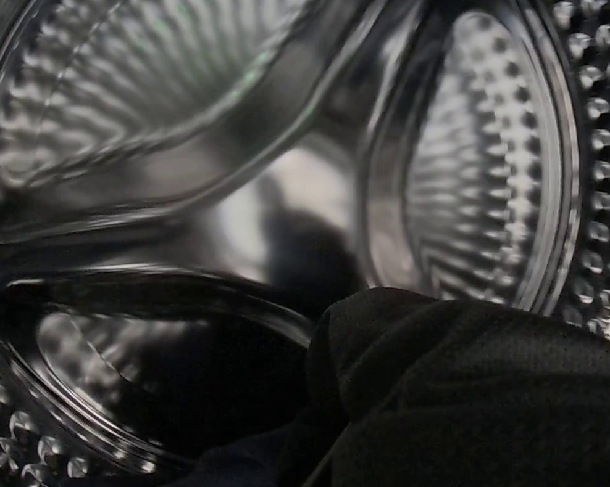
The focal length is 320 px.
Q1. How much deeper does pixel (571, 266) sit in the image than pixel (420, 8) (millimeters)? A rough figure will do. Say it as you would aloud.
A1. Forty-eight millimetres.

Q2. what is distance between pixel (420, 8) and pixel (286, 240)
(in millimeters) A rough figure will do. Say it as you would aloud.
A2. One hundred seventy-three millimetres.

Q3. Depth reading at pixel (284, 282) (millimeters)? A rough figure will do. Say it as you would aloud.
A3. One hundred ninety-five millimetres.

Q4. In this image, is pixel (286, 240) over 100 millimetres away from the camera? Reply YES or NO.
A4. YES.

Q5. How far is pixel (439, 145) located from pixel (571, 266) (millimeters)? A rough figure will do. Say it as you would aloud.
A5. One hundred seventy-three millimetres.

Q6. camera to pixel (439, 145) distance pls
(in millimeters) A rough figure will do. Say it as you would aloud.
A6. One hundred ninety-one millimetres.

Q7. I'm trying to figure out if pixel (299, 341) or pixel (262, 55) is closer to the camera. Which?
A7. Pixel (262, 55).

